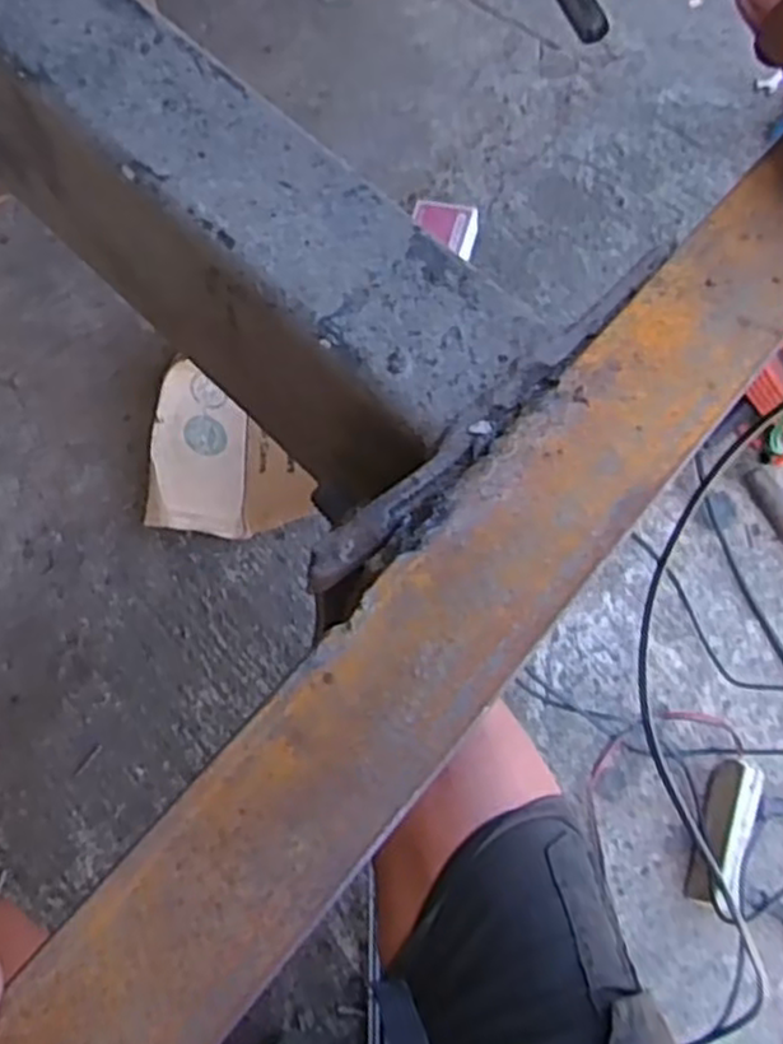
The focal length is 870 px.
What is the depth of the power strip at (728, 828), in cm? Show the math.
Edges: (741, 758), (708, 904)
Actual size ≈ 14.5 cm
Size in pixels = sqrt((741 - 708)^2 + (904 - 758)^2) = 150 px
Distance = focal length * actual size / size in pixels = 870 * 14.5 / 150 = 84.1 cm
